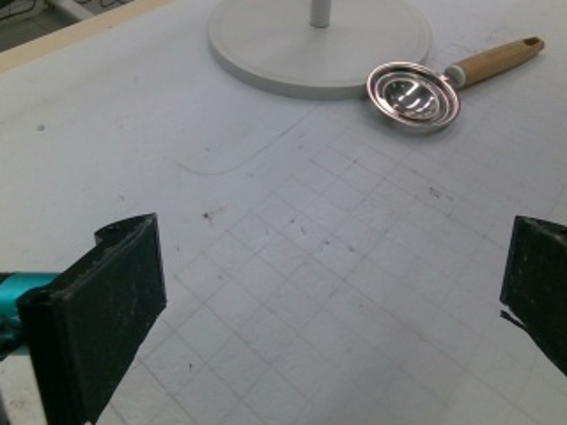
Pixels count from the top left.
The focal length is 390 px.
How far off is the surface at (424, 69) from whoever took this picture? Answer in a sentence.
The surface at (424, 69) has a depth from the camera of 30.6 centimeters.
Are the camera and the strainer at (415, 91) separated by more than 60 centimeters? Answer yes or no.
No
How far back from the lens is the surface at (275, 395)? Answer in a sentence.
The estimated depth of the surface at (275, 395) from the camera is 17.4 centimeters.
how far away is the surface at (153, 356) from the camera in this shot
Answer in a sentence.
The camera's distance to the surface at (153, 356) comes out to 18.4 centimeters.
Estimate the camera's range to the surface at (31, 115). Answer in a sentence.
The surface at (31, 115) has a depth from the camera of 29.4 centimeters.
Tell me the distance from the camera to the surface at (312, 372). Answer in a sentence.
In camera coordinates, the surface at (312, 372) has a depth of 18.0 centimeters.
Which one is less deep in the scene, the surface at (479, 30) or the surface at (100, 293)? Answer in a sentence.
Between the surface at (479, 30) and the surface at (100, 293), the one more in the foreground is the surface at (100, 293).
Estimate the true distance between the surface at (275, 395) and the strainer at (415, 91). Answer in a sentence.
The distance from the surface at (275, 395) to the strainer at (415, 91) is 24.1 centimeters.
